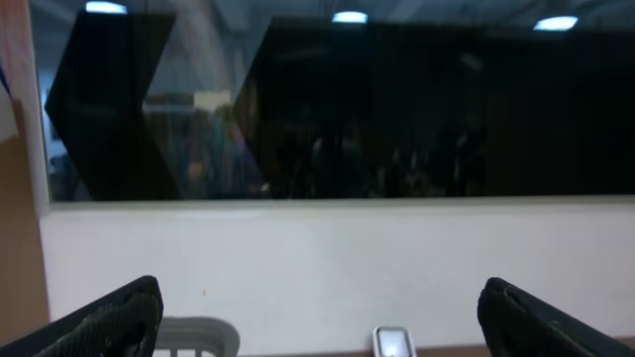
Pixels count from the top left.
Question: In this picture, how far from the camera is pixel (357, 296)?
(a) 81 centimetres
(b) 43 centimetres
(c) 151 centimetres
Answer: (a)

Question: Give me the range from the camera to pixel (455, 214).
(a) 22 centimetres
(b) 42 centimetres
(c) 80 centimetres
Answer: (c)

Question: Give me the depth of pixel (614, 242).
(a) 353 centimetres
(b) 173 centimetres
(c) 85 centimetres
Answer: (c)

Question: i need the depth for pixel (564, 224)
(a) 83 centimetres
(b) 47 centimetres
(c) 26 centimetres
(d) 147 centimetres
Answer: (a)

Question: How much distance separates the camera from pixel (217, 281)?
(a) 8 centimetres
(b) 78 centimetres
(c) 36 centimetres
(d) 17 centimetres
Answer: (b)

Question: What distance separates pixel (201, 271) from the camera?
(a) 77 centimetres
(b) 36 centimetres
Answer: (a)

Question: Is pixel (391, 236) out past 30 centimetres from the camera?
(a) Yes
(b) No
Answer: (a)

